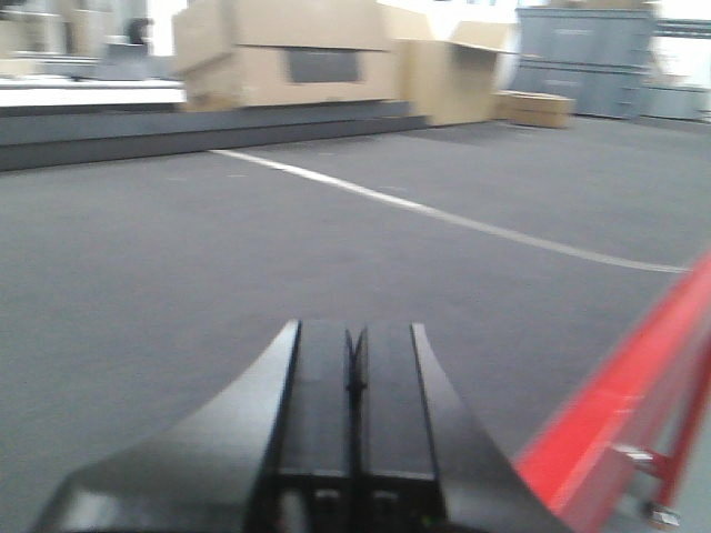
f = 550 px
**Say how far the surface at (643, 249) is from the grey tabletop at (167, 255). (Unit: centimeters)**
Approximately 56.8 cm.

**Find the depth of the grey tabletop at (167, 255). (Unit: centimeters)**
Approximately 57.6 cm.

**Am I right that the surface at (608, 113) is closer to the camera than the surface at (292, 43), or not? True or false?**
false

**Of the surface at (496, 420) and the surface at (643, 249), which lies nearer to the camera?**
The surface at (496, 420) is nearer the lens.

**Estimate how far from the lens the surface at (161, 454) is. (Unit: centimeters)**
Roughly 7.5 cm.

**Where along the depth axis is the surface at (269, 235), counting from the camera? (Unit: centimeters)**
Close to 65.3 cm.

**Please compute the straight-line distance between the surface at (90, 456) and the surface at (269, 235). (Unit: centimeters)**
Roughly 37.8 cm.

